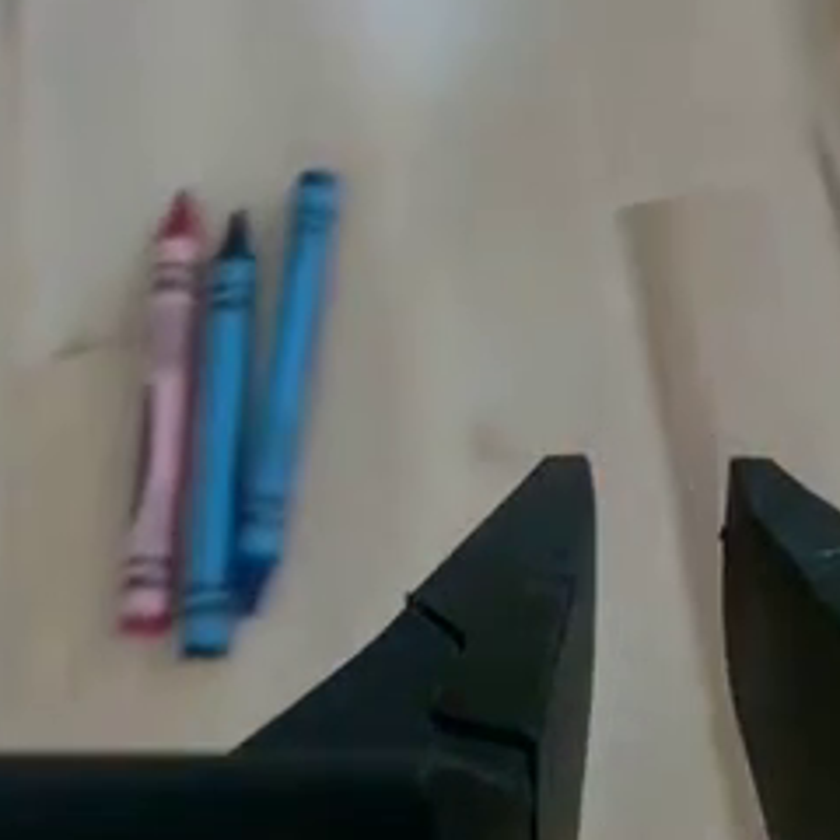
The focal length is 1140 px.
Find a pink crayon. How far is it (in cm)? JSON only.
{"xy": [145, 579], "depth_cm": 21.5}
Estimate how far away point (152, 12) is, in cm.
26.4
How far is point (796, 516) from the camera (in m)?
0.092
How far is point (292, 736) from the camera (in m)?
0.059
